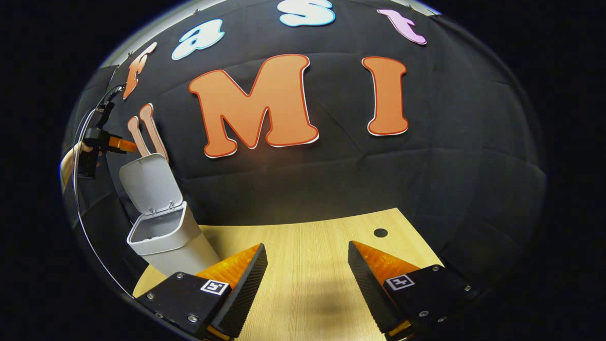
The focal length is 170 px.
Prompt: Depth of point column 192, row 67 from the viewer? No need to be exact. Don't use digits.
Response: Fourteen inches

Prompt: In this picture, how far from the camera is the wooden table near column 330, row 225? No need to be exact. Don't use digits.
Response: Twenty-five inches

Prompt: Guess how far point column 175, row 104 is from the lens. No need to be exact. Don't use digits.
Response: Sixteen inches

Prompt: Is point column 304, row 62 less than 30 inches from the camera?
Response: Yep

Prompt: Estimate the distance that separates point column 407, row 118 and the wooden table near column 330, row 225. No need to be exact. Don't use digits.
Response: Twenty-one inches

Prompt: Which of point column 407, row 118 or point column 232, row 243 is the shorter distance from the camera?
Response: Point column 407, row 118

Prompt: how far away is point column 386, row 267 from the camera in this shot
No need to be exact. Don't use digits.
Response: Three inches

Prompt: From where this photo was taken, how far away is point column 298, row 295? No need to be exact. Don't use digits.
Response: Thirteen inches

